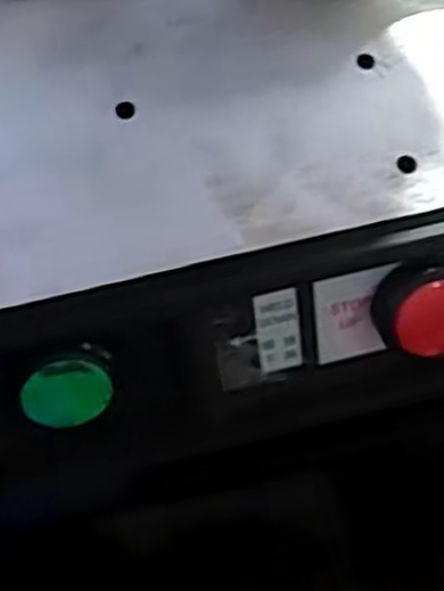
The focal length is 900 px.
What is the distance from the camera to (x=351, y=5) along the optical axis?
1.201 feet

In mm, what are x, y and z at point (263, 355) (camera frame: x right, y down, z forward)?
(17, 24, 366)

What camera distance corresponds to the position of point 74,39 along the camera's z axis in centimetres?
36.0

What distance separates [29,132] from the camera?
0.343 meters

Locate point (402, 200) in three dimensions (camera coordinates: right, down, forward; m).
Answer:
(0.068, -0.036, 0.335)

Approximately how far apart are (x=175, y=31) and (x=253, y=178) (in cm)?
7.5

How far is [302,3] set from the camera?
14.37 inches

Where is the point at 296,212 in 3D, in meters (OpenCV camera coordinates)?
(0.028, -0.031, 0.333)

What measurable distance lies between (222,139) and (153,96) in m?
0.034

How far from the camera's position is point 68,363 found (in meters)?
0.341

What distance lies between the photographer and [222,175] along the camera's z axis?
339 millimetres

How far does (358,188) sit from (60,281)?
4.53 inches

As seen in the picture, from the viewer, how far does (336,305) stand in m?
0.361

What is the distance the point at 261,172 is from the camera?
33.9cm

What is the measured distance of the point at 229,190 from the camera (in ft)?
1.104

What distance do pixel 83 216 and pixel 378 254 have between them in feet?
0.371

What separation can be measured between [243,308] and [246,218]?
1.48 inches
